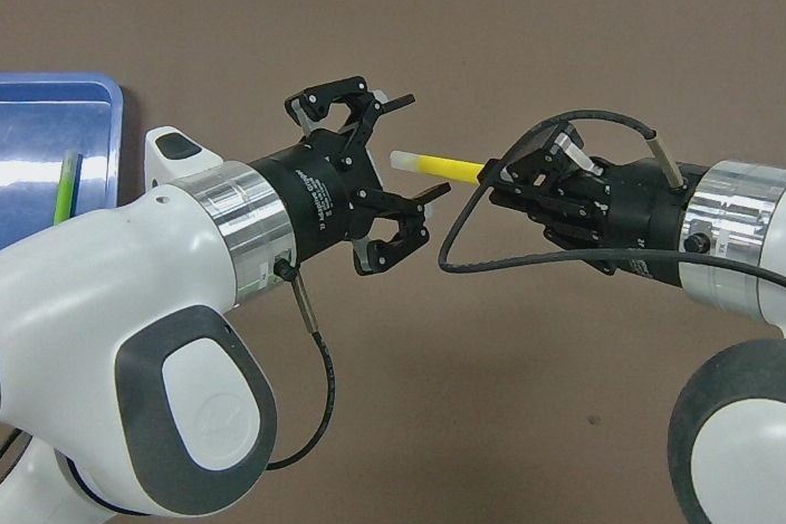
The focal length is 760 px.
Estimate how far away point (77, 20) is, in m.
0.90
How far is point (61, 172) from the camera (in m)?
0.87
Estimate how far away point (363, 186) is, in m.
0.56
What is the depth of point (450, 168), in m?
0.61
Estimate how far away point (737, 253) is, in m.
0.41
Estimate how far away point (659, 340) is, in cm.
86.0
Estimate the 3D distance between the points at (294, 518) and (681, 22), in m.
0.72
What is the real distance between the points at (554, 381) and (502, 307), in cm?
9.9
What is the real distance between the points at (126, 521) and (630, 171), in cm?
68.1
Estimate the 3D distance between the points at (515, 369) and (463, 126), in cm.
28.4
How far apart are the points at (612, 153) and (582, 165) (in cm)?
42.0
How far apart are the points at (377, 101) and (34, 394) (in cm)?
31.1
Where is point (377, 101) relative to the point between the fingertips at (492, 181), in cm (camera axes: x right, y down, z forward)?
-8.8, -6.2, 0.2
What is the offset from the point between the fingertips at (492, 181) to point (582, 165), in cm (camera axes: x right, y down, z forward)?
5.3, -0.7, -10.0
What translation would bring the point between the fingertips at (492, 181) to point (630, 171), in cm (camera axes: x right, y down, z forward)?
8.0, -0.3, -11.4
